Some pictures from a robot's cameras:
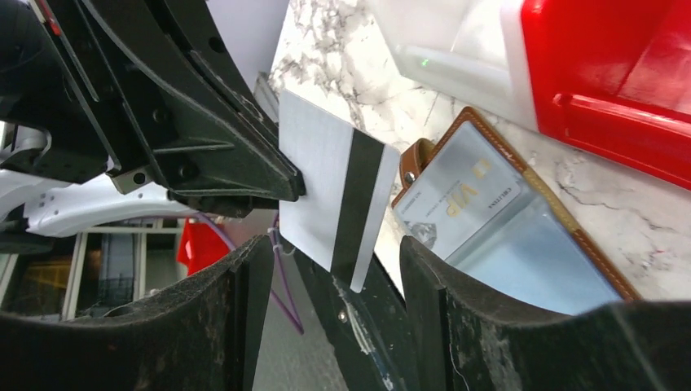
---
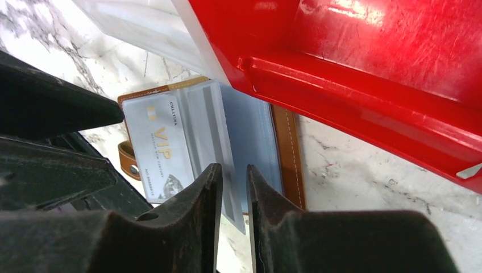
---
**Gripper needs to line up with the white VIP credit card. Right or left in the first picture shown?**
right

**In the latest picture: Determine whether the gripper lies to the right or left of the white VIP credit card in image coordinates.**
right

